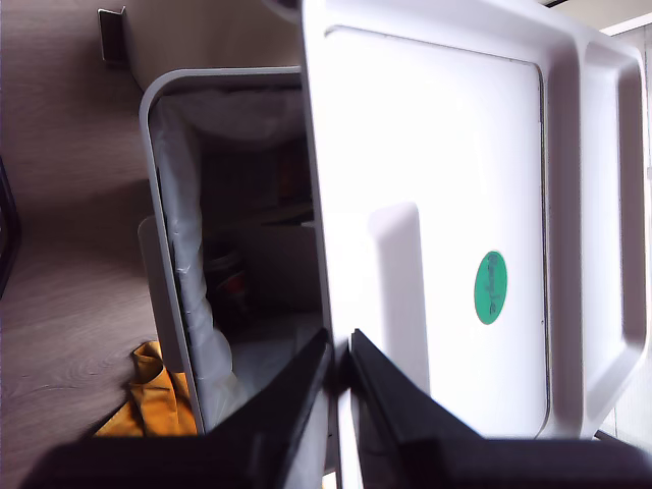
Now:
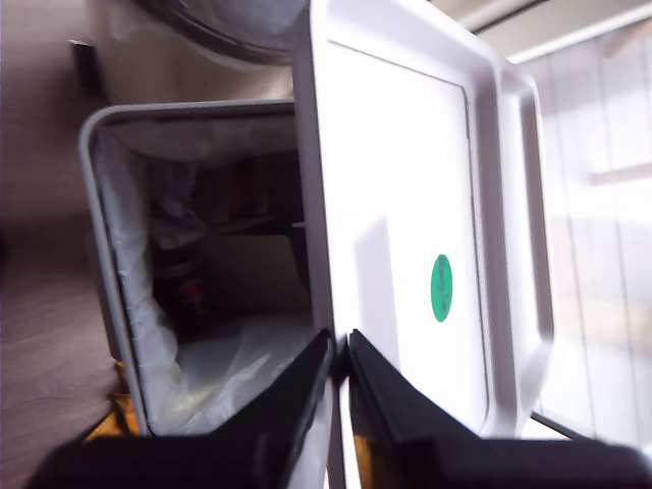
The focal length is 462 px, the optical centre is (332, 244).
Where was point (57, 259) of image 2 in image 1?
[74, 241]
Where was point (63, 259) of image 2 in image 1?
[81, 241]
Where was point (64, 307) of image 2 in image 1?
[80, 291]
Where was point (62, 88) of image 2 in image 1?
[85, 59]
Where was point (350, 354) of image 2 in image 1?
on the gripper
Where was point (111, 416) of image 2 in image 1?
[125, 406]
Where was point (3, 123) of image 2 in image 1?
[22, 95]
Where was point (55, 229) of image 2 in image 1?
[73, 210]
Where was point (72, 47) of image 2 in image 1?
[99, 15]
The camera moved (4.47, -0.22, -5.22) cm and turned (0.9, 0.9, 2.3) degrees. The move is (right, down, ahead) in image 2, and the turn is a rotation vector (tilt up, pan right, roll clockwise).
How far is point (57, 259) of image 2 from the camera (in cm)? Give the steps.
In image 1: (74, 241)
Lens distortion: small
With the camera's turn undone = (74, 241) rotated by (-0.9, -0.9, -2.3) degrees = (65, 259)
Disparity in x = 65 - 57 = 8 px, too small to triangulate
Depth by eye: about 86.4 cm
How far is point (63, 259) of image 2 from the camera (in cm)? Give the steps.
In image 1: (81, 241)
Lens distortion: small
With the camera's turn undone = (81, 241) rotated by (-0.9, -0.9, -2.3) degrees = (72, 259)
Disparity in x = 72 - 63 = 9 px, too small to triangulate
Depth by eye: about 86.9 cm
